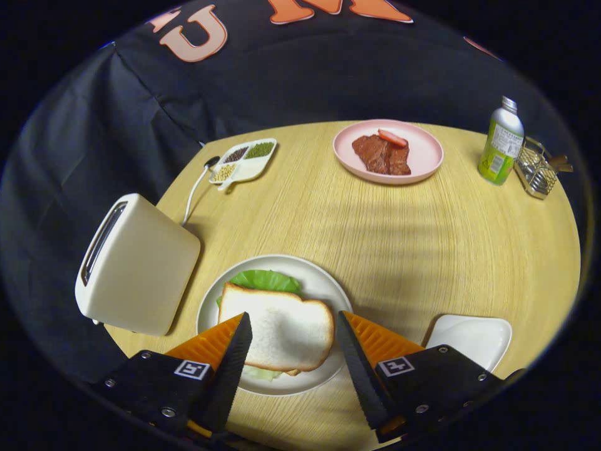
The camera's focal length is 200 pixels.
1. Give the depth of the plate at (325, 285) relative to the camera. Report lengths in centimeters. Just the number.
22.2
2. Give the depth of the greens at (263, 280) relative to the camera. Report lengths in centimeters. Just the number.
23.3
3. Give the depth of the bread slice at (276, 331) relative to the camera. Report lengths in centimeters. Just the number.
18.7
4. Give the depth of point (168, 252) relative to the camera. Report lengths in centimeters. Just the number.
25.3
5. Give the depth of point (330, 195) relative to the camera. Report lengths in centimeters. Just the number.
32.4
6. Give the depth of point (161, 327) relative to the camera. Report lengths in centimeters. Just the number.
22.9
